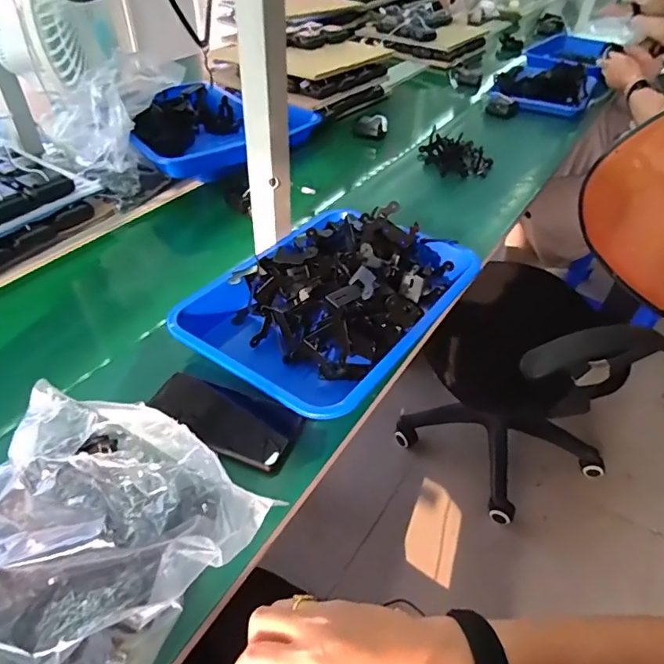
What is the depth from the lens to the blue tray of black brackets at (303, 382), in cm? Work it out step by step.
Edges: (453, 242), (295, 412)
Real size parallel to the image plane ≈ 29.8 cm
Size in the image = √((453 − 295)² + (412 − 242)²) = 232 px
Focal length ≈ 490 px
Depth = focal length × real size / size in the image = 490 × 29.8 / 232 = 62.9 cm
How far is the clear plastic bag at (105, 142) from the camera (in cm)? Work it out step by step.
Edges: (174, 62), (120, 205)
Real size parallel to the image plane ≈ 26.5 cm
Size in the image = √((174 − 120)² + (205 − 62)²) = 153 px
Depth = focal length × real size / size in the image = 490 × 26.5 / 153 = 84.9 cm
